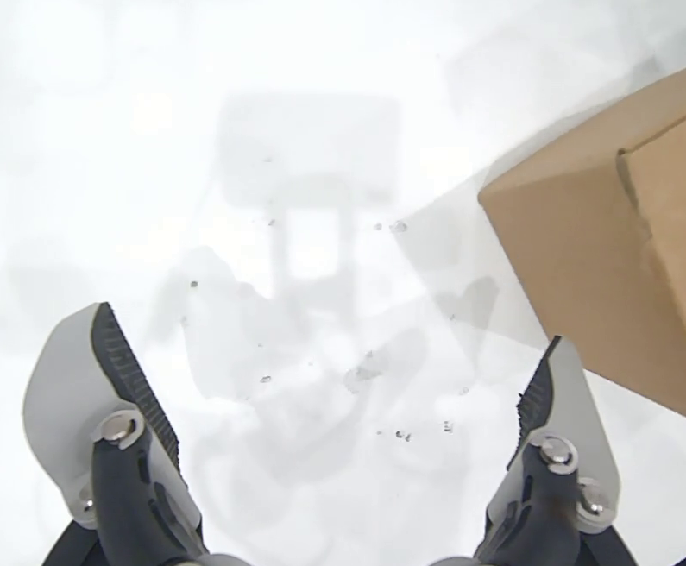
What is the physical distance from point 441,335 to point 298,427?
0.07 metres

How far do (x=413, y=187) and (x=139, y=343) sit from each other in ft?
0.41

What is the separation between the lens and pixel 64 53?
146 millimetres

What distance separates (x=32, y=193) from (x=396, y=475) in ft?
0.61

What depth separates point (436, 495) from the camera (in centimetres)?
18.3

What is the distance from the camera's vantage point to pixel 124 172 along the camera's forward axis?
0.503ft

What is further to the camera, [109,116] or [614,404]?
[614,404]

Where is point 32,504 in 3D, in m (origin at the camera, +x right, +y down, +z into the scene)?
(-0.137, 0.096, 0.164)

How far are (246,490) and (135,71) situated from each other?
0.17 m

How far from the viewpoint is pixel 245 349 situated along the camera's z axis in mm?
166

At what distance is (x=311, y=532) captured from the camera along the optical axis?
179 millimetres

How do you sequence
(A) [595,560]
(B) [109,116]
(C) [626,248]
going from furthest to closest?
1. (B) [109,116]
2. (C) [626,248]
3. (A) [595,560]

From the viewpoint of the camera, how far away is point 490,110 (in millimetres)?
166

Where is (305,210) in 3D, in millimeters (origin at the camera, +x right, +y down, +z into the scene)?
(-15, -28, 162)

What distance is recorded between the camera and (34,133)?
148 millimetres

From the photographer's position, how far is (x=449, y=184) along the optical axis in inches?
6.59

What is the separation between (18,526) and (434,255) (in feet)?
0.71

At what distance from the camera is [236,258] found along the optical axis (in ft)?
0.53

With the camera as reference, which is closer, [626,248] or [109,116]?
[626,248]

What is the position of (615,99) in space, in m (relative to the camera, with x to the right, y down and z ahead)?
(0.110, -0.074, 0.171)

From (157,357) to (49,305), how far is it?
46 millimetres

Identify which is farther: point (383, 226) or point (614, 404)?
point (614, 404)

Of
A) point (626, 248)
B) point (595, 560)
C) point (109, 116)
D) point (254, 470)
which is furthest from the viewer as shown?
point (254, 470)
